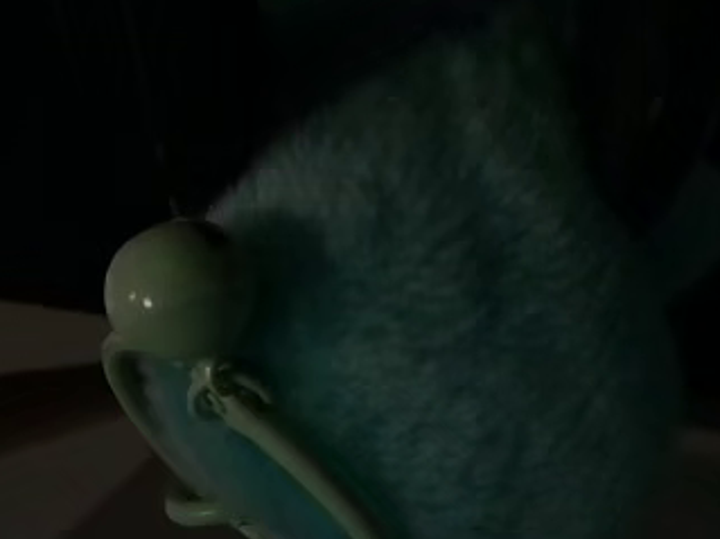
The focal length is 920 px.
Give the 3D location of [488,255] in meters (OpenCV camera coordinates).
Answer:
(0.011, -0.001, 0.080)

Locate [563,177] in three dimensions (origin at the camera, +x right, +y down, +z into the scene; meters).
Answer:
(0.018, -0.008, 0.081)

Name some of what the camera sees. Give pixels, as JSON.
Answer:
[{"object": "teal furry purse", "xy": [454, 375]}]

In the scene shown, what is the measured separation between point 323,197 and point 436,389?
20 mm

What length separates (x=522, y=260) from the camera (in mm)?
81

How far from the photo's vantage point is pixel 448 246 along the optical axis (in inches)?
3.11

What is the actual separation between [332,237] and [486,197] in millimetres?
14

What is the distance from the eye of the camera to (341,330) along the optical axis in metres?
0.082

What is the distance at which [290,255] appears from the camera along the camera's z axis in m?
0.083

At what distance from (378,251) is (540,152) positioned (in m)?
0.016

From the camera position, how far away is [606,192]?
0.272 feet

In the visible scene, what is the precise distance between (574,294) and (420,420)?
0.018 m

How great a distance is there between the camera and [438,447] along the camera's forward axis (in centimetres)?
8.7

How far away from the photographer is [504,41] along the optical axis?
0.268 feet

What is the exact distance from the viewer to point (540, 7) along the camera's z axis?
83 mm
